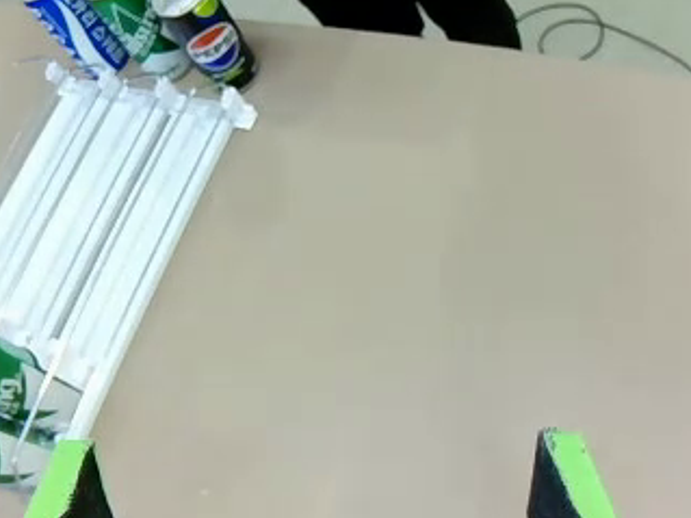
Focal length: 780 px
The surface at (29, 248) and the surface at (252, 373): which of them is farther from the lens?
surface at (29, 248)
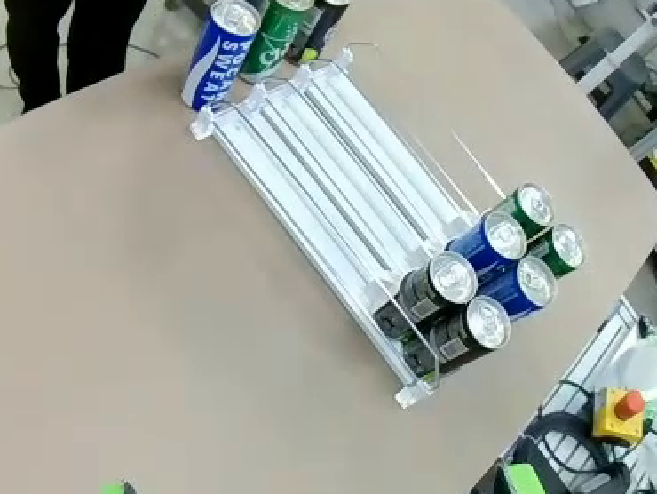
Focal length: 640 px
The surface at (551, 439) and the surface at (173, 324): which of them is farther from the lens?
surface at (551, 439)
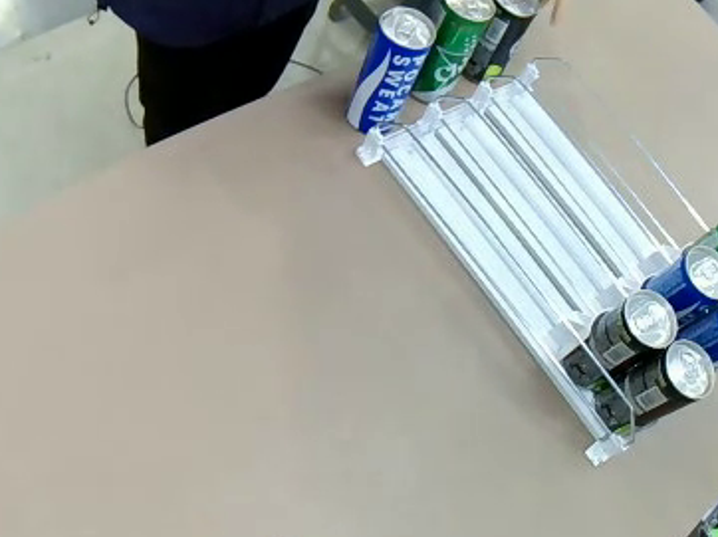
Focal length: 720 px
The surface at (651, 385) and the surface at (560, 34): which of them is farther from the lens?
surface at (560, 34)
